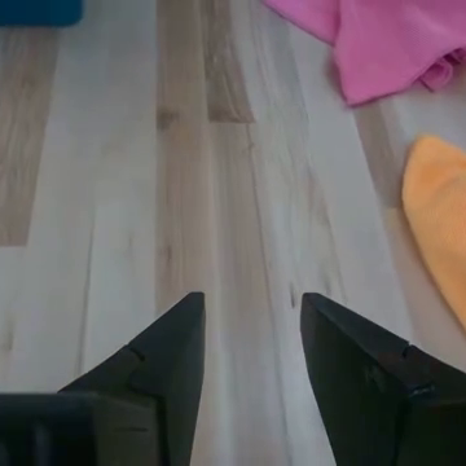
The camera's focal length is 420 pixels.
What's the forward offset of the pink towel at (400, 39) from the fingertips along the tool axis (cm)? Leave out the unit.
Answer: 35.7
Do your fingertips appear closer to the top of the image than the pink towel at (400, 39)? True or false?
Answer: False.
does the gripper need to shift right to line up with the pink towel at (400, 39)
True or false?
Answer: True.
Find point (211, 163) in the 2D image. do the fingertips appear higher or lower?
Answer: Lower.
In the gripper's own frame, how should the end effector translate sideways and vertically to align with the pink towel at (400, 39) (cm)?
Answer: right: 17.2, up: 9.2
